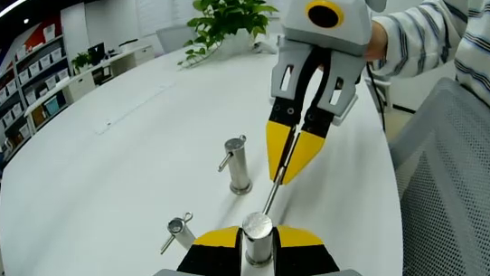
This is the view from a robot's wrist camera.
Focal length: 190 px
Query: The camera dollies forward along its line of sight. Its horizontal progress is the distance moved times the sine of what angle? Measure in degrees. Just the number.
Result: 54
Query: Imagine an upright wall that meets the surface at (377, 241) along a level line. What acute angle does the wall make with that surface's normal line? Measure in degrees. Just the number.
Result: 0
